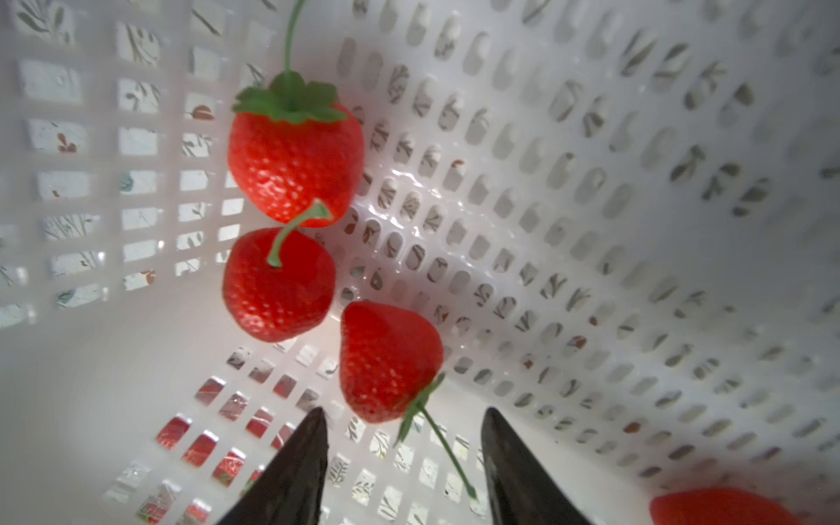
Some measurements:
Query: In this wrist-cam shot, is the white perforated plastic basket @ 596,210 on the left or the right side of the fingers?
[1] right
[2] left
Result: 1
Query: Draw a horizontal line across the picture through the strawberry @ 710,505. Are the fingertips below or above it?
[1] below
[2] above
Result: 2
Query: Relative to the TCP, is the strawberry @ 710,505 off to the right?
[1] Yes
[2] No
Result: 1
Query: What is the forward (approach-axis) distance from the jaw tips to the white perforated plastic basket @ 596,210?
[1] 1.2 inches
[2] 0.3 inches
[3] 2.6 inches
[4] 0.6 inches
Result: 1
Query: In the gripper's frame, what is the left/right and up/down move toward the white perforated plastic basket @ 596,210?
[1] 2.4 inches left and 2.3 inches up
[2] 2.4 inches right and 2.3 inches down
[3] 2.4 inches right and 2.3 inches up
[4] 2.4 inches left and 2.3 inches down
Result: 3
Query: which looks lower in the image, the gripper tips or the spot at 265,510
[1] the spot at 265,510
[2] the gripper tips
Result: 1
